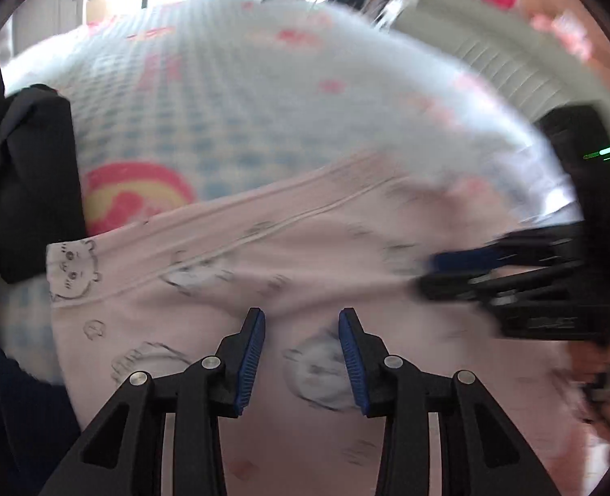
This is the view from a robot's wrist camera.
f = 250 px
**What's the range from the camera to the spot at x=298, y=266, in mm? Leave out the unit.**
122

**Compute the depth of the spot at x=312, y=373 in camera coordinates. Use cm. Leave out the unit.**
10.0

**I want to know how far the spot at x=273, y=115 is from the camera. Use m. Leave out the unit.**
0.199

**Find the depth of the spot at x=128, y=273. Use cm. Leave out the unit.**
10.0

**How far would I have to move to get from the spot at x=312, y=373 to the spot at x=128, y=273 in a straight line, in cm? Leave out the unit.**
9.9

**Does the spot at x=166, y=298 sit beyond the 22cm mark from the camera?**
No

